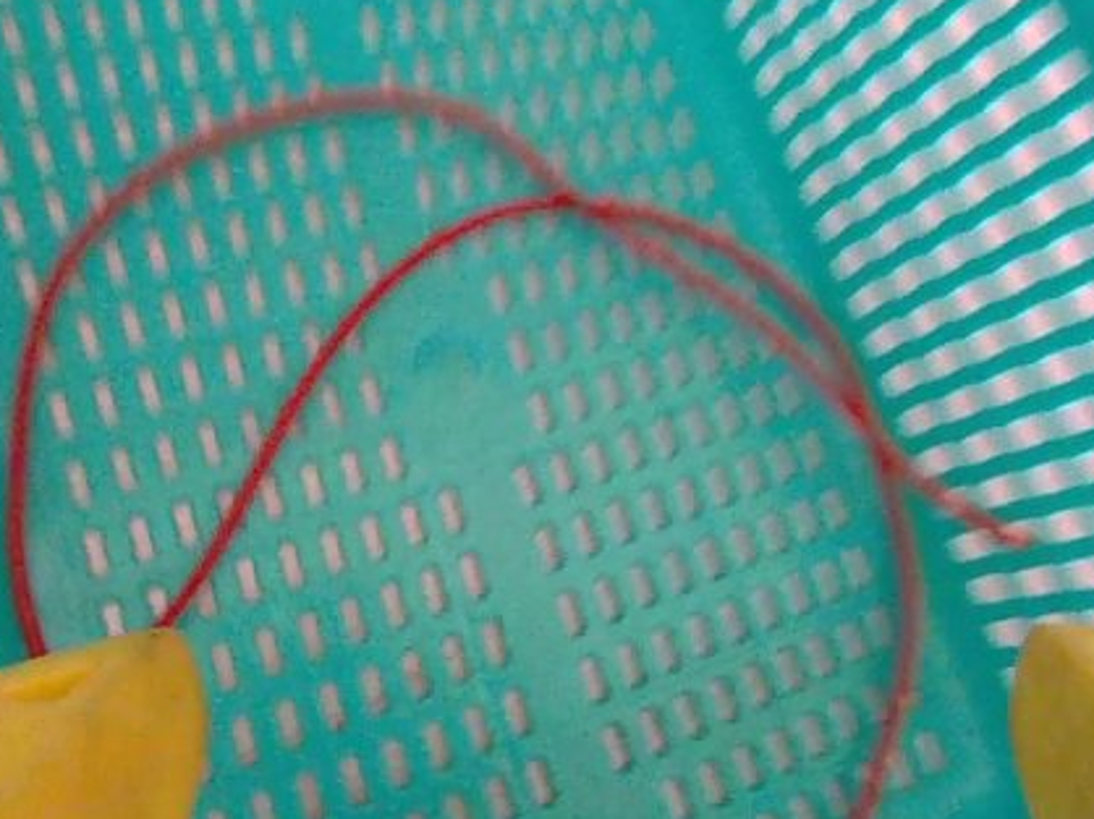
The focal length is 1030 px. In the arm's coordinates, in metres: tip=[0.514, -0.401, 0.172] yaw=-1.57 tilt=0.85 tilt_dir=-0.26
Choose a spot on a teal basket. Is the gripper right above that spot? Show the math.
Teal basket: pixel (540, 629)
Going straight down, the gripper lands at: (420, 689)
Offset right in the picture ≈ 0.025 m
Offset up in the picture ≈ 0.013 m
Picture right, in the arm's axes = (cos(yaw), sin(yaw)) = (cos(-1.57), sin(-1.57)) = (0.001, -1.000)
Picture up, in the arm's axes = (-sin(yaw), cos(yaw)) = (1.000, 0.001)
Move = offset right * picture right + offset up * picture up = 0.025 * (0.001, -1.000) + 0.013 * (1.000, 0.001) = (0.013, -0.025) m
Target = tip + move = (0.514, -0.401) + (0.013, -0.025) = (0.527, -0.426) m
Length of the move = sqrt(0.013^2 + (-0.025)^2) = 0.028 m
Lined up (within 0.02 m)? 0.028 >= 0.02, so no
